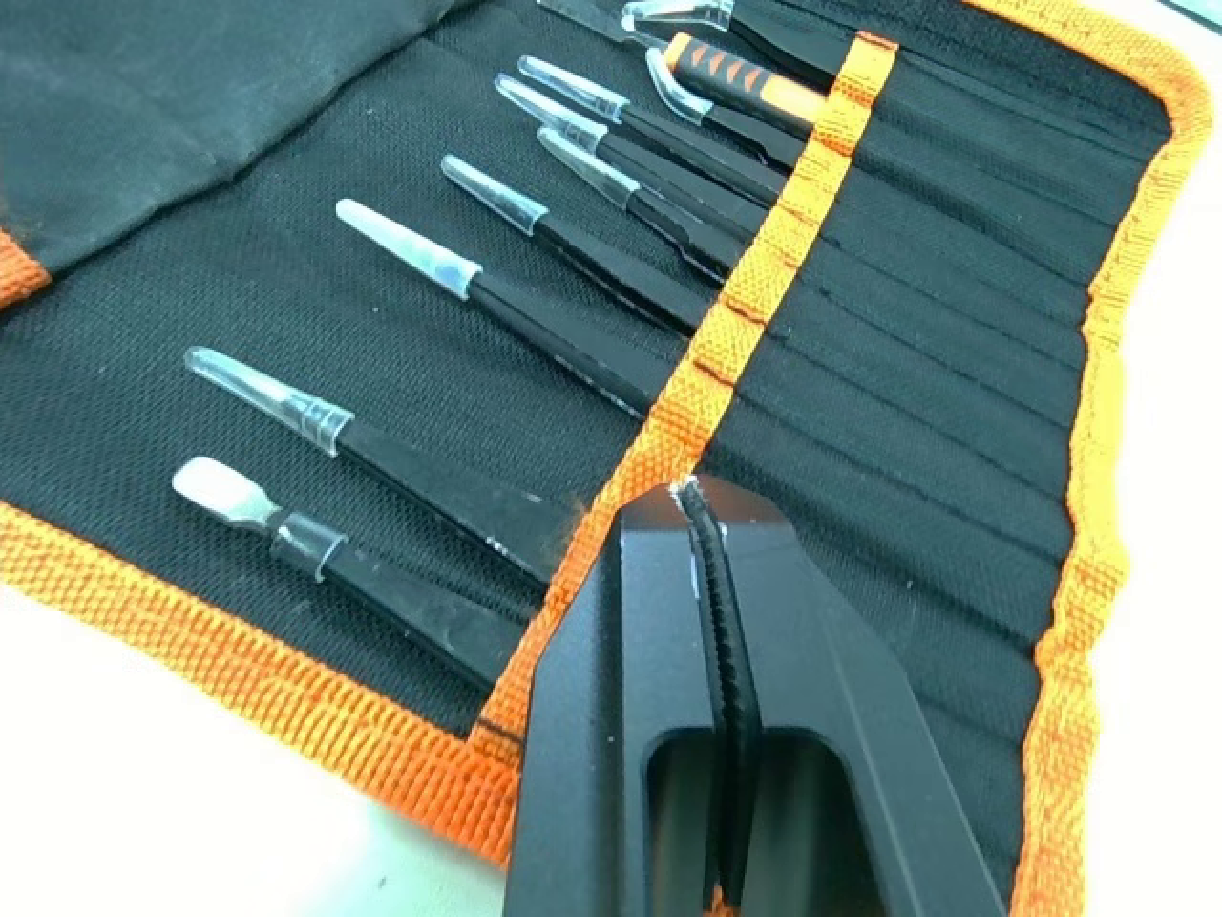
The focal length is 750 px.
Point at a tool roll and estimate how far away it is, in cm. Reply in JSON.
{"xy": [898, 371], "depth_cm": 13.3}
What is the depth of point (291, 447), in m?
0.11
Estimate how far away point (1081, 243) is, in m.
0.16
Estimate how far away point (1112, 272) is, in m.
0.16
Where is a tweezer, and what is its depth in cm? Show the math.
Location: (443, 621)
Opposite edges: (174, 479), (506, 661)
Apparent span = √((506 - 174)² + (661 - 479)²) = 379 px
Physical span ≈ 5.1 cm
Depth = focal length · physical span / apparent span = 750 · 5.1 / 379 = 10.1 cm
